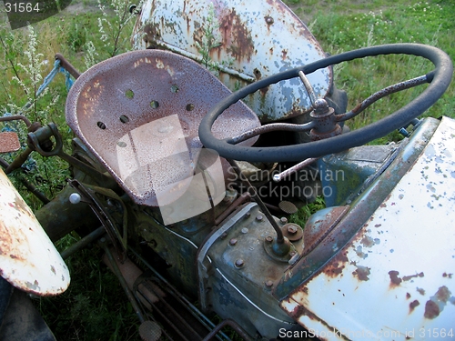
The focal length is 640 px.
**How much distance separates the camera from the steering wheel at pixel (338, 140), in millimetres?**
1024 mm

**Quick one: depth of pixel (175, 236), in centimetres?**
139.7 cm

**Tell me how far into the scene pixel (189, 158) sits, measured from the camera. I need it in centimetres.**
136.6 cm

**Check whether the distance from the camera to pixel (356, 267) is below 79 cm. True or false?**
false

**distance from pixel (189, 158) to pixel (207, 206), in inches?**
4.3 in

